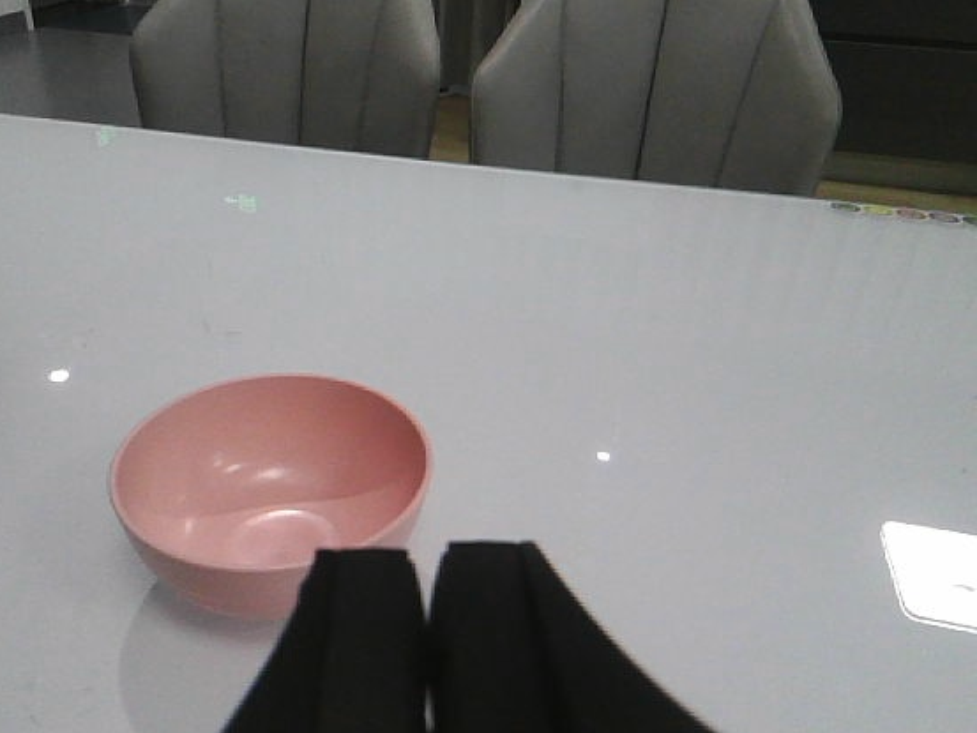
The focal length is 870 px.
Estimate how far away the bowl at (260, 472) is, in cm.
39.0
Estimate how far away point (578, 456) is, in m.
0.472
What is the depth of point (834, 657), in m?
0.361
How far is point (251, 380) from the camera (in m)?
0.425
